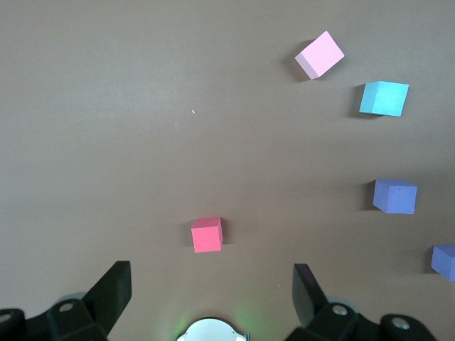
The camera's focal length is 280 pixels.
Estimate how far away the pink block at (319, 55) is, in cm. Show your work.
Physical span ≈ 5.8 cm
Endpoints: (310, 44), (329, 68)
Span in the image = √((329 - 310)² + (68 - 44)²) = 31 px
Depth = focal length · physical span / span in the image = 280 · 5.8 / 31 = 52.4 cm
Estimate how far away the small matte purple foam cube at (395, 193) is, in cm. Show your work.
Physical span ≈ 7.5 cm
Endpoints: (394, 213), (396, 179)
Span in the image = √((396 - 394)² + (213 - 179)²) = 34 px
Depth = focal length · physical span / span in the image = 280 · 7.5 / 34 = 61.8 cm
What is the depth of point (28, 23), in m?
0.583
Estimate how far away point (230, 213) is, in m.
0.665
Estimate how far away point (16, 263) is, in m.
0.713
